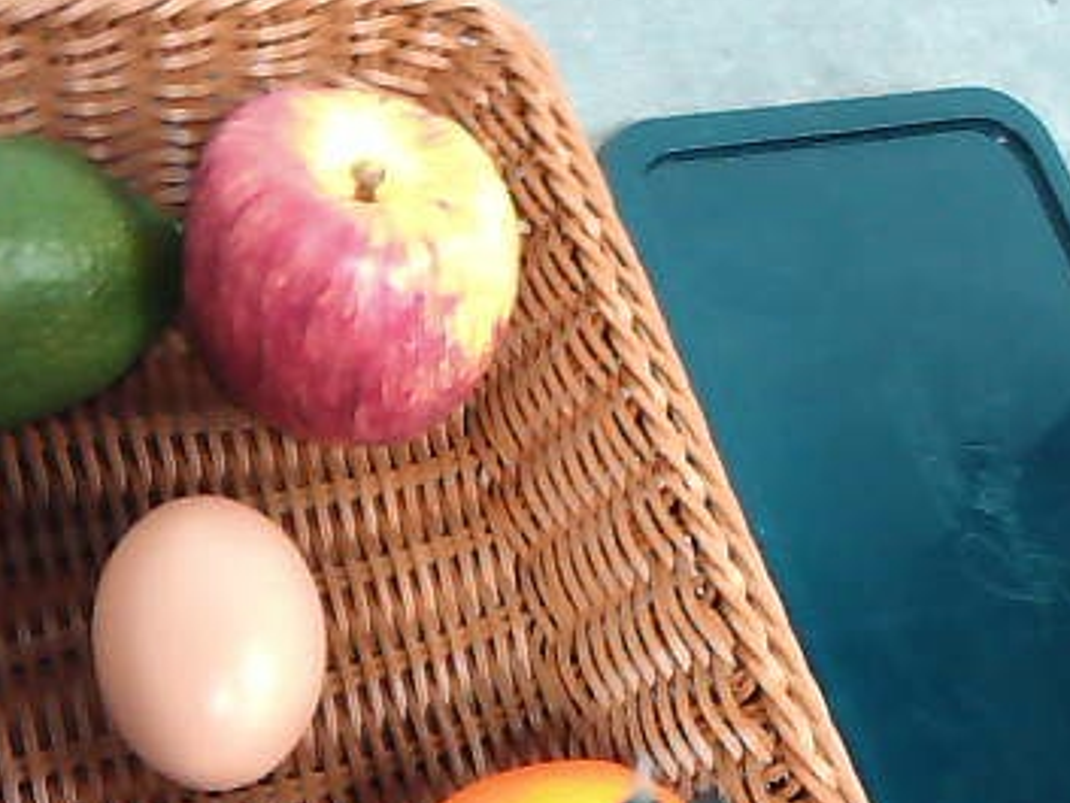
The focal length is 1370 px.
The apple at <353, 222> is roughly 68 millimetres across.
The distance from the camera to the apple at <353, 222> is 276 millimetres.
